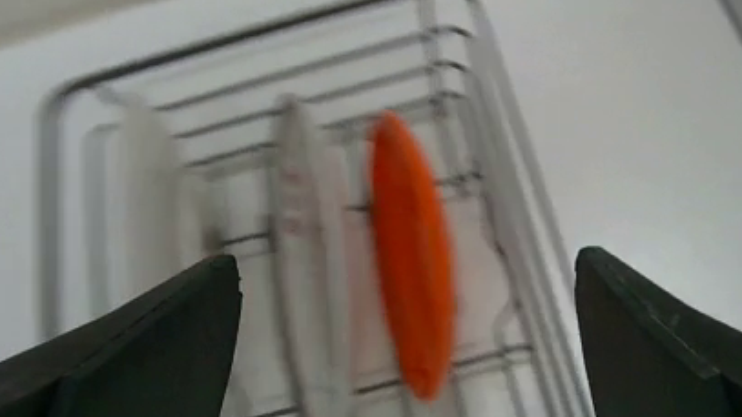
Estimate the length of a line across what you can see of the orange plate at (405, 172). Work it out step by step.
Physical size ≈ 13.9 cm
Opposite edges: (392, 114), (435, 396)
Size in the image = √((435 − 392)² + (396 − 114)²) = 285 px
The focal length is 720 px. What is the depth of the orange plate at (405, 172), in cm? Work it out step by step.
Depth = focal length × physical size / size in the image = 720 × 13.9 / 285 = 35.1 cm
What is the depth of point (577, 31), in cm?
50.2
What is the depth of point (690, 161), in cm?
45.4
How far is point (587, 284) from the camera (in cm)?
13.6
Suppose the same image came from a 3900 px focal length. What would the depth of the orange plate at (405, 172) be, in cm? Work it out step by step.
Depth = focal length × physical size / size in the image = 3900 × 13.9 / 285 = 190.2 cm
